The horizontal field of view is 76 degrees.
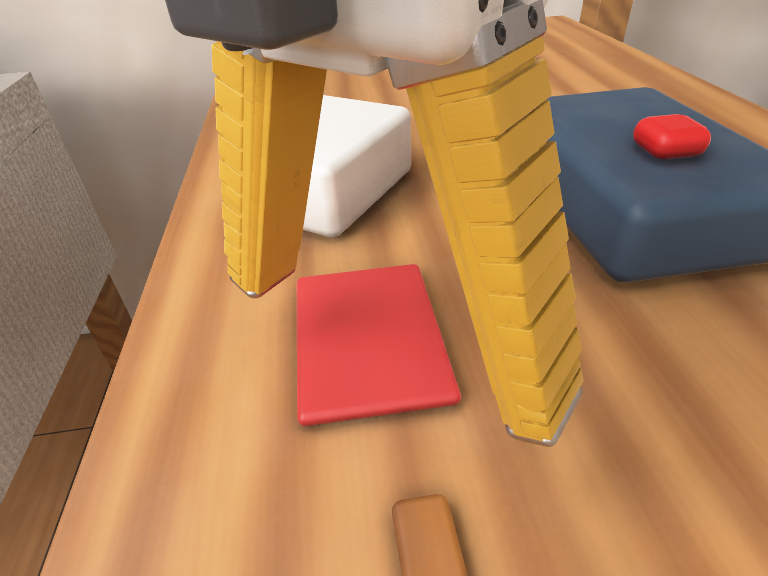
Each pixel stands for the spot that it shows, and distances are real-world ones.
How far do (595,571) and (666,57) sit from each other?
1.239 meters

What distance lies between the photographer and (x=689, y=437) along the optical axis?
21.0 cm

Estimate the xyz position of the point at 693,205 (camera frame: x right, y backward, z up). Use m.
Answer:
(0.161, -0.258, 0.043)

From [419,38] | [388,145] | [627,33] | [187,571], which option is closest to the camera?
[419,38]

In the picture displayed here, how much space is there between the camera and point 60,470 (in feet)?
3.342

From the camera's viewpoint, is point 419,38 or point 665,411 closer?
point 419,38

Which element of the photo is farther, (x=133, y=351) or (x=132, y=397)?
(x=133, y=351)

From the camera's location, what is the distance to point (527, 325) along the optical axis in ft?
0.450

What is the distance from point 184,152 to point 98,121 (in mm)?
168

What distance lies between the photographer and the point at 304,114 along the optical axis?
0.556 feet

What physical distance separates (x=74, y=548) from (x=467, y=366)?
178 mm

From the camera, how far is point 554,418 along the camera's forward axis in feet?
0.512

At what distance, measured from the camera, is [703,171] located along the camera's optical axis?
0.278m

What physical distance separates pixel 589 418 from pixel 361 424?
0.101 meters

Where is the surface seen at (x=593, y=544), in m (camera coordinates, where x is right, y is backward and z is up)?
(0.076, -0.178, -0.092)

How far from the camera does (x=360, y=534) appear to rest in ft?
0.605

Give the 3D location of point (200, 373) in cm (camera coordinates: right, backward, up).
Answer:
(-9.3, -25.0, -4.3)

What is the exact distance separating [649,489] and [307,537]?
5.25 inches

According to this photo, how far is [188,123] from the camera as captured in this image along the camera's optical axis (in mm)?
1034

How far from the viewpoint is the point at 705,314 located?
268mm

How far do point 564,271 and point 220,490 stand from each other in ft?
0.516

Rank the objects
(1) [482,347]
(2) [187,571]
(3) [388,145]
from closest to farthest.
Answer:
1. (1) [482,347]
2. (2) [187,571]
3. (3) [388,145]

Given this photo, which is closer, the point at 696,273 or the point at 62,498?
the point at 696,273
